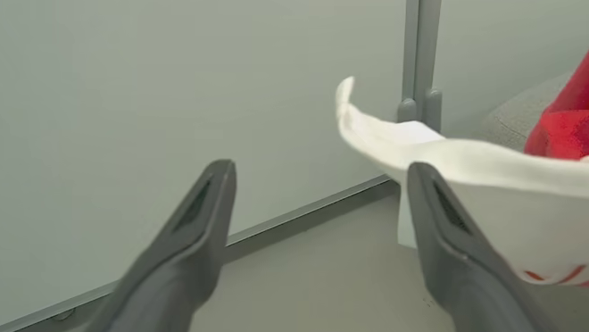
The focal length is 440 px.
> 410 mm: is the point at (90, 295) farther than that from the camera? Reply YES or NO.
YES
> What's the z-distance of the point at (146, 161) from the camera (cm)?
roughly 63.0 cm
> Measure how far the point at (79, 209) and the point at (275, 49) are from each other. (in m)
roughly 0.360 m
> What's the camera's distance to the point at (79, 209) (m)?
roughly 0.618 m
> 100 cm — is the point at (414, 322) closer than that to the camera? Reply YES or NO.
YES
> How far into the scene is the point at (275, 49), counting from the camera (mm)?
roughly 641 mm
